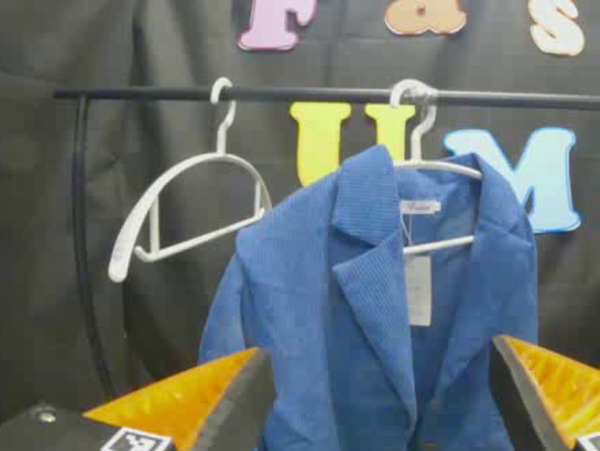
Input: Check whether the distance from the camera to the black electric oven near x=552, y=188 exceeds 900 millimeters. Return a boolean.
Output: This image doesn't seem to have a black electric oven in it.
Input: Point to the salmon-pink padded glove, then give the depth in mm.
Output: I can't answer that: there isn't a salmon-pink padded glove in the photo.
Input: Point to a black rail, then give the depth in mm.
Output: x=410, y=98, 440 millimeters
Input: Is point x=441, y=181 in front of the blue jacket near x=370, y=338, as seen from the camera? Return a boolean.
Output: False
